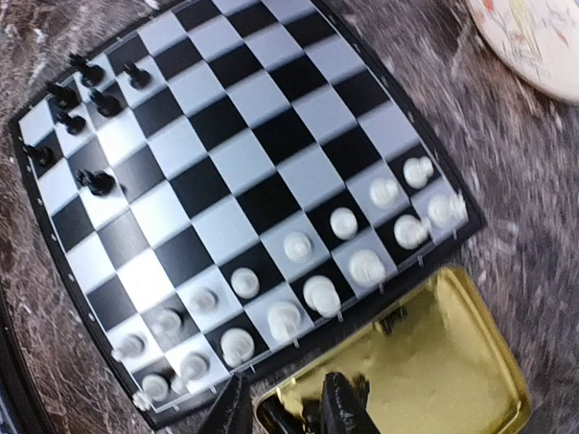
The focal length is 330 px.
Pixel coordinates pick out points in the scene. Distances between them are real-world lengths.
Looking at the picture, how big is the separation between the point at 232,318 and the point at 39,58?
0.30 metres

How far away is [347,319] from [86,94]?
248 mm

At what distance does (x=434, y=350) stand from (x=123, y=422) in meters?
0.24

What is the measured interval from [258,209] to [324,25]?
0.15m

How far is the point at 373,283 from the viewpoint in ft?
0.64

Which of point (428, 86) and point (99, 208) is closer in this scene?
point (99, 208)

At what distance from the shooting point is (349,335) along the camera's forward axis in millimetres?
196

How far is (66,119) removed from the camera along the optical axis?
0.627 feet

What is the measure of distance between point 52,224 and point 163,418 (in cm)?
16.0

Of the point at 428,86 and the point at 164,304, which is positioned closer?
the point at 164,304

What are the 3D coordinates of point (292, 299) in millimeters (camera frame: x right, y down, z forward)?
(2, 50, 196)

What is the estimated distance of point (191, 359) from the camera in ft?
0.61

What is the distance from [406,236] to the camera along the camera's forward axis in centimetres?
19.6

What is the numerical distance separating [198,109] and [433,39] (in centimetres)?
20.3

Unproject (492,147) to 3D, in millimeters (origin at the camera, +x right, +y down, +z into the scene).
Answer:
(164, -57, 227)

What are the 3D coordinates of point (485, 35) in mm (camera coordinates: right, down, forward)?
(169, -156, 219)

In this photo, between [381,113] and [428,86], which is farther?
[428,86]

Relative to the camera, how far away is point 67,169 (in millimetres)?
201

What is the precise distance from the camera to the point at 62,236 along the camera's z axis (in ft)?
0.65

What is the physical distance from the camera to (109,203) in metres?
0.20

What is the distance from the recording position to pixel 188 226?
0.20 metres
